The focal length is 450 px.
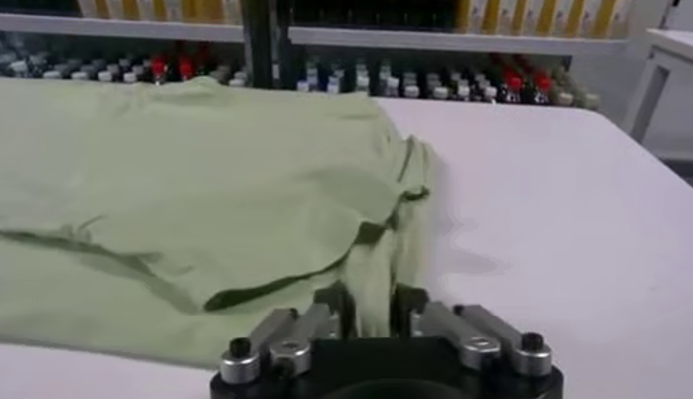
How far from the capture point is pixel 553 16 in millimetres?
1130

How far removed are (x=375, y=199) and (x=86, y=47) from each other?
1.496m

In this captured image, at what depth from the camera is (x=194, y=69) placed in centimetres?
124.8

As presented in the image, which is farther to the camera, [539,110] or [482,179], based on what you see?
[539,110]

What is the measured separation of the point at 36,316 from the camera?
0.218 m

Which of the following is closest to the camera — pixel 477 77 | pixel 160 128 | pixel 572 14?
pixel 160 128

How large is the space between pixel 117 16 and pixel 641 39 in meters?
1.345

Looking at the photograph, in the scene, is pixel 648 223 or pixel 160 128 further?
pixel 160 128

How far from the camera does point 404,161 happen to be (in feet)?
1.115

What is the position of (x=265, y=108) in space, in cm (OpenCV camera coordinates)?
(-7.9, -8.9, 44.1)

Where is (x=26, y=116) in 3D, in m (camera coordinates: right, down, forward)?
(-0.289, -0.075, 0.409)

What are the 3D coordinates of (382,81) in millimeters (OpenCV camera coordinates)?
(102, -333, 1259)

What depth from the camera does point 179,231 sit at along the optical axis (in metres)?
0.263

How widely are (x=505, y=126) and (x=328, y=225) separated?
0.266 m

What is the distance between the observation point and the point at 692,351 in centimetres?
21.4

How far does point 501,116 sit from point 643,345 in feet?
0.984

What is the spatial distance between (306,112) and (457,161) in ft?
0.504

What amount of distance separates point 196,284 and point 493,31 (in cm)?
112.8

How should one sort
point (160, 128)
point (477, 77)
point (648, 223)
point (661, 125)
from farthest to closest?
point (661, 125) > point (477, 77) > point (160, 128) > point (648, 223)

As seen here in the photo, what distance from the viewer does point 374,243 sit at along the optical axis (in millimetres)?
263

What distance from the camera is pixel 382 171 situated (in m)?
0.333

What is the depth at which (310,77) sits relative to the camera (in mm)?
1300

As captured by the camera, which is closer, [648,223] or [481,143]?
[648,223]
